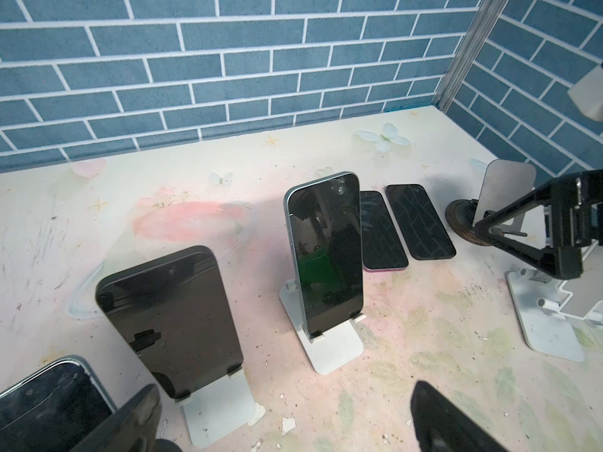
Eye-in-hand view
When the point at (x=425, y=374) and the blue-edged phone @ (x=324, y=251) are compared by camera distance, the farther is the point at (x=425, y=374).
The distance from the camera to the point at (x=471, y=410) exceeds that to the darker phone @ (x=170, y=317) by 12 cm.
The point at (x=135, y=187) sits 42 cm from the camera.
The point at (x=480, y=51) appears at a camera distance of 66 cm.
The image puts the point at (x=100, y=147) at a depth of 47 cm.
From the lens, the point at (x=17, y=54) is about 35 cm away.
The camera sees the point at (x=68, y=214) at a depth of 37 cm.
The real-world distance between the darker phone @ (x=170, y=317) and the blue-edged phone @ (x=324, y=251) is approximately 13 cm.
